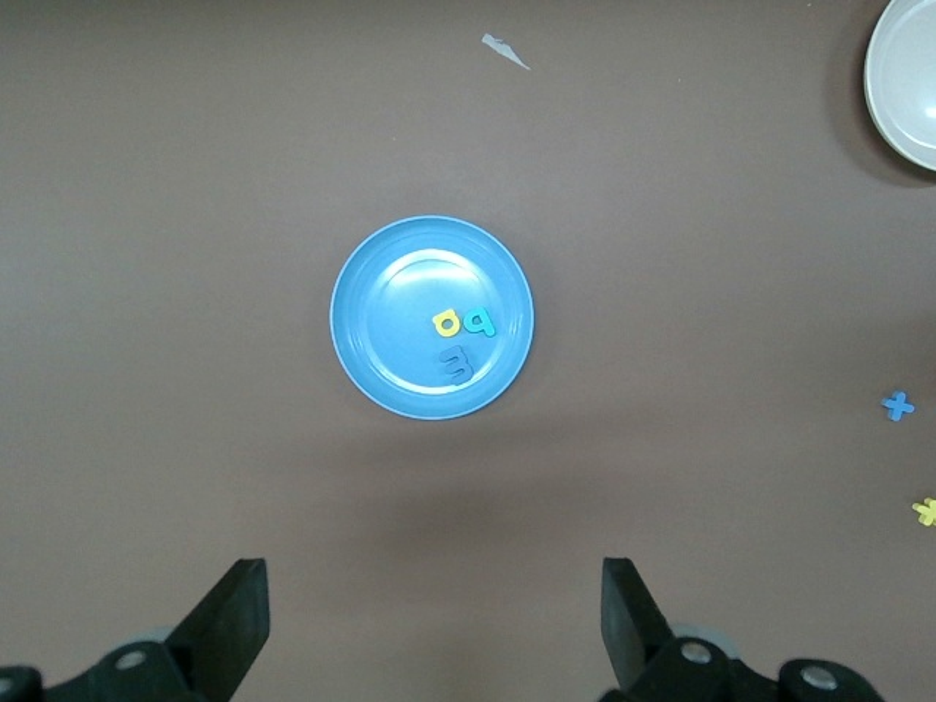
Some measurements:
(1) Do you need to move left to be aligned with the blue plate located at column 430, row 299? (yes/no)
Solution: Yes.
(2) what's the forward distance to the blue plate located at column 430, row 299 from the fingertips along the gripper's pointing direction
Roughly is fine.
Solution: 0.41 m.
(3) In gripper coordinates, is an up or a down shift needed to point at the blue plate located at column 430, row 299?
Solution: Up.
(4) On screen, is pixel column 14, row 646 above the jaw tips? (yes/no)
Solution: No.
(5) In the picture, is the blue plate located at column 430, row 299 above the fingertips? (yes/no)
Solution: Yes.
